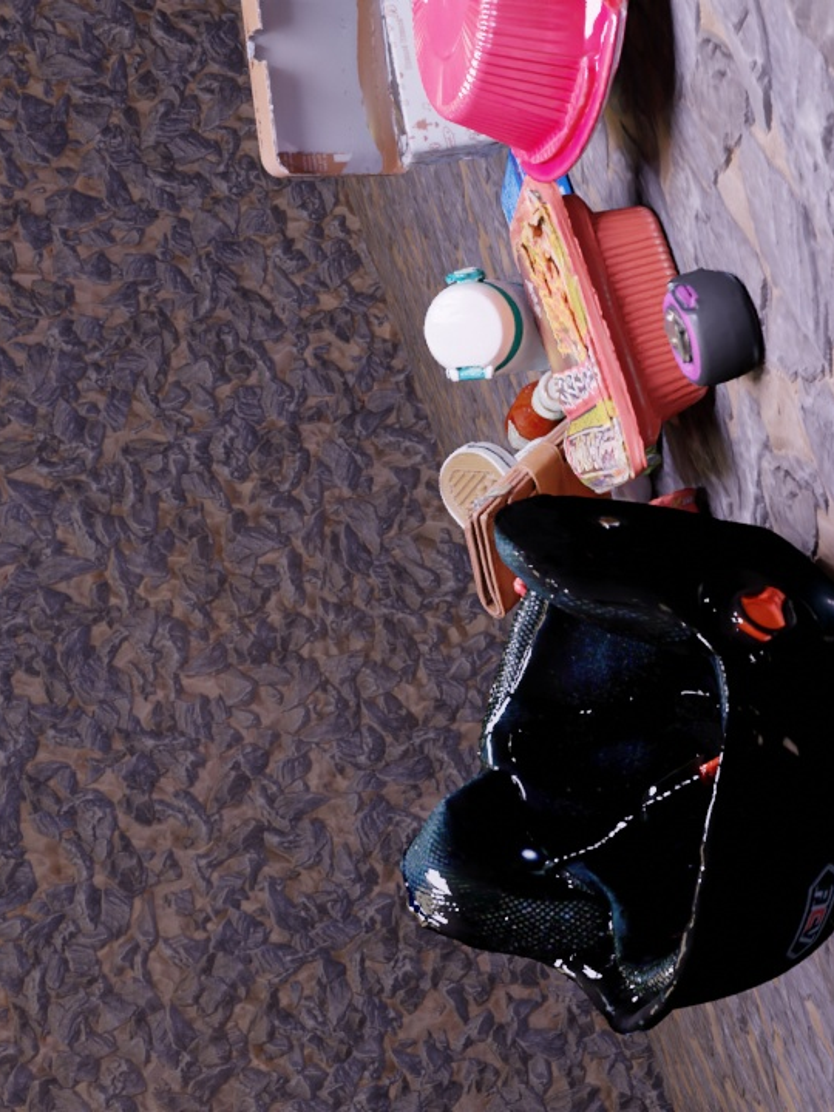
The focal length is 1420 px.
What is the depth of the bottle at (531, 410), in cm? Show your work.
Opposite edges: (505, 431), (559, 397)
Physical size parallel to the image plane ≈ 5.6 cm
Apparent size = sqrt((559 - 505)^2 + (431 - 397)^2) = 64 px
Depth = focal length * physical size / apparent size = 1420 * 5.6 / 64 = 124.2 cm
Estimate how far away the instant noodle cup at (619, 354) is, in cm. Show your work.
Opposite edges: (533, 180), (611, 490)
Physical size parallel to the image plane ≈ 19.5 cm
Apparent size = sqrt((611 - 533)^2 + (490 - 180)^2) = 320 px
Depth = focal length * physical size / apparent size = 1420 * 19.5 / 320 = 86.5 cm
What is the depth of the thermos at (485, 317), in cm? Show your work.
Opposite edges: (423, 326), (537, 326)
Physical size parallel to the image plane ≈ 8.1 cm
Apparent size = 537 - 423 = 114 px
Depth = focal length * physical size / apparent size = 1420 * 8.1 / 114 = 100.9 cm
